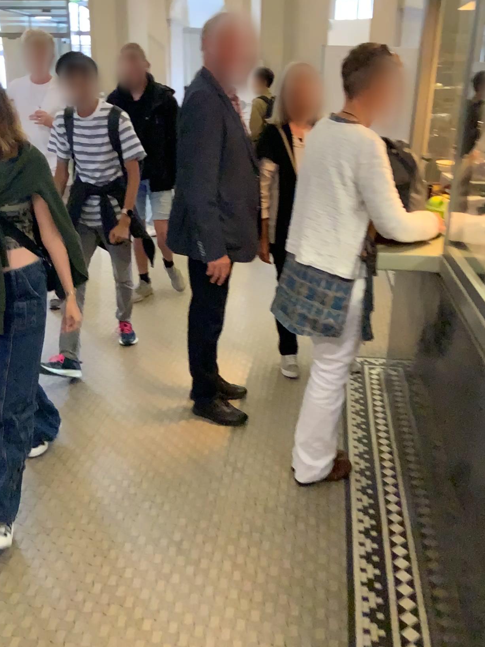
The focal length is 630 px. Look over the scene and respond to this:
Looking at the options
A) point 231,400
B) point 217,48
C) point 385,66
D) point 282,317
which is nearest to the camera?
point 385,66

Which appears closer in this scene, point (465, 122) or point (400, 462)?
point (465, 122)

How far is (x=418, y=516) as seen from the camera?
7.45 ft

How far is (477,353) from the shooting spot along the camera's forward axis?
1.46 meters

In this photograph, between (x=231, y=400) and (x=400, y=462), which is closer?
(x=400, y=462)

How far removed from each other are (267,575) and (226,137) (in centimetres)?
165

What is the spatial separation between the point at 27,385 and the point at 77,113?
1.64 m

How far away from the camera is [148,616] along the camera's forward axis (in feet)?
6.27

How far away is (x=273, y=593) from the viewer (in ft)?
6.59

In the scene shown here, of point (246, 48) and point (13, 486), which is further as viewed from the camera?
point (246, 48)

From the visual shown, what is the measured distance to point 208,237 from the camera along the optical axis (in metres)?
2.55

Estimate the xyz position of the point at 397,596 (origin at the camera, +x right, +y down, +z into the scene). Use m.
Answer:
(0.49, 0.86, 2.00)

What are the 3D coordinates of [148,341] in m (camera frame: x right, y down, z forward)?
(-0.58, 0.11, 3.90)

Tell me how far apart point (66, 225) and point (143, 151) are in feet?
4.55

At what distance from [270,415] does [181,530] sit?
0.94m

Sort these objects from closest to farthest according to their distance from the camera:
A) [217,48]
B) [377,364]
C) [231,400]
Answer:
[217,48] < [231,400] < [377,364]

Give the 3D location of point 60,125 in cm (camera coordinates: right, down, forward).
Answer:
(-97, -105, 335)

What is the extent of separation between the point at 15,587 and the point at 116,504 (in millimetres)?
487

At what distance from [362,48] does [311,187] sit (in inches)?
18.3

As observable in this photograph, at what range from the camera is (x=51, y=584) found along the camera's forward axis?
203 cm

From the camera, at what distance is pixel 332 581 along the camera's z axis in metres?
2.06

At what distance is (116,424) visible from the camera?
298 cm

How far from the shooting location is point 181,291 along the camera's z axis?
4662 mm
